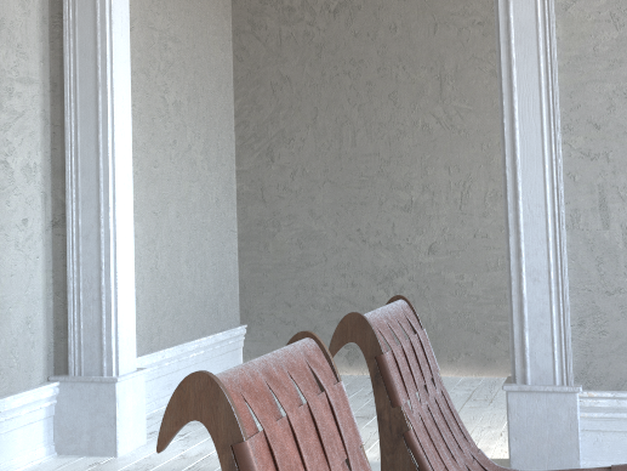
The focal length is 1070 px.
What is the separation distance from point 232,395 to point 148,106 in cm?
417

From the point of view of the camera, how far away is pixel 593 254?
3.84m

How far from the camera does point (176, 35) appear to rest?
5739mm

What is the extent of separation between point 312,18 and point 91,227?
8.86 feet

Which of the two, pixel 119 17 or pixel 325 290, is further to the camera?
pixel 325 290

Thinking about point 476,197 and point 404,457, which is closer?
point 404,457

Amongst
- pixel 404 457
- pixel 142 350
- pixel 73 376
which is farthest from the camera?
pixel 142 350

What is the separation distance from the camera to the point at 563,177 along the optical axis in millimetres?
3863

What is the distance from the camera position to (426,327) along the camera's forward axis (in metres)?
6.36

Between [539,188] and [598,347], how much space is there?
583 mm

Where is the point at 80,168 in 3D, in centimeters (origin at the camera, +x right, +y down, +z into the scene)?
(-95, -27, 431)

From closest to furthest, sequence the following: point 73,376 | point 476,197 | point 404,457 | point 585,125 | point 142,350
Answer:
point 404,457 < point 585,125 < point 73,376 < point 142,350 < point 476,197

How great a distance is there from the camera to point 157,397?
5.35m

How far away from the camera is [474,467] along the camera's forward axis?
2398mm

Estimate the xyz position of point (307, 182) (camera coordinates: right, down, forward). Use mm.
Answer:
(-38, -321, 6527)

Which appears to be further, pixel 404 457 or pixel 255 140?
pixel 255 140

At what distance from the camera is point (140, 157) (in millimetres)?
5241

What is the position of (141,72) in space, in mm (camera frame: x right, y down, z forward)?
(-858, -812, 5271)

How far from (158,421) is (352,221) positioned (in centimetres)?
196

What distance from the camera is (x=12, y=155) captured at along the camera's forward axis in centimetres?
407

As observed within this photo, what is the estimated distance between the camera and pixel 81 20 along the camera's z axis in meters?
4.30

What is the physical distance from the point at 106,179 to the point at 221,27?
2.42 meters

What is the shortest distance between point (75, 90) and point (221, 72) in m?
2.20
